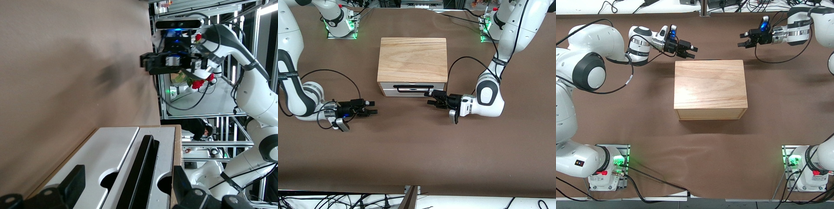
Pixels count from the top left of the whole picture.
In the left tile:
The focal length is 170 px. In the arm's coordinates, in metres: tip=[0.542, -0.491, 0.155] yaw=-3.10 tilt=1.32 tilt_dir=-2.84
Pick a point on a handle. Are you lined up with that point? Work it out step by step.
Handle: pixel (139, 174)
Going straight down, the gripper lands at: (2, 165)
Offset right in the image: about 0.042 m
Offset up in the image: about -0.014 m
Image right, in the arm's axes = (cos(yaw), sin(yaw)) = (cos(-3.10), sin(-3.10)) = (-0.999, -0.042)
Image up, in the arm's axes = (-sin(yaw), cos(yaw)) = (0.042, -0.999)
Move = offset right * image right + offset up * image up = 0.042 * (-0.999, -0.042) + (-0.014) * (0.042, -0.999) = (-0.043, 0.012) m
Goal = tip + move = (0.542, -0.491) + (-0.043, 0.012) = (0.499, -0.479) m
Length of the move = sqrt((-0.043)^2 + 0.012^2) = 0.045 m
Lined up (within 0.02 m)? 0.045 >= 0.02, so no
